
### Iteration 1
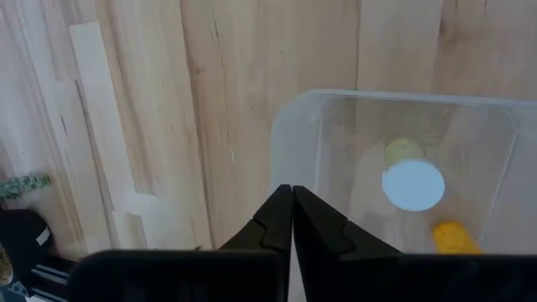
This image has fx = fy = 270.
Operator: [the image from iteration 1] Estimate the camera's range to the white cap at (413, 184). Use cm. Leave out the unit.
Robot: 13.5
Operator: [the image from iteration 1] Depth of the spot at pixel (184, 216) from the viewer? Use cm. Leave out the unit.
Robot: 28.8

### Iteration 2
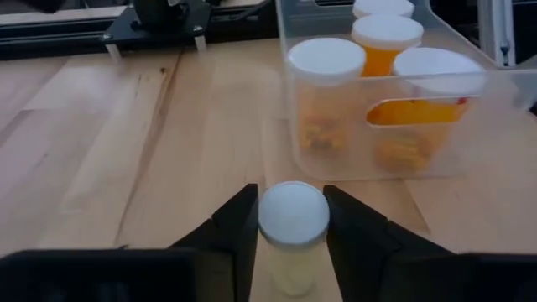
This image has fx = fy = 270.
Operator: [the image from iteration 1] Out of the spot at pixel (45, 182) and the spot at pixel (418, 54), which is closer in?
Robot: spot at pixel (418, 54)
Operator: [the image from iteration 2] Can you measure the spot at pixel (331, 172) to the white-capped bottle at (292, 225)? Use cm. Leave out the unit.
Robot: 9.7
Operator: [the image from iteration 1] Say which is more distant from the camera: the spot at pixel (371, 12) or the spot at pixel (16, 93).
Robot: spot at pixel (16, 93)
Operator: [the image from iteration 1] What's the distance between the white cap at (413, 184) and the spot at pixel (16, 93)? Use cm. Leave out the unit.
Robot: 42.9
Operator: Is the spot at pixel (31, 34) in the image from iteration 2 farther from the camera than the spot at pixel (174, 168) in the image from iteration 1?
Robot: yes
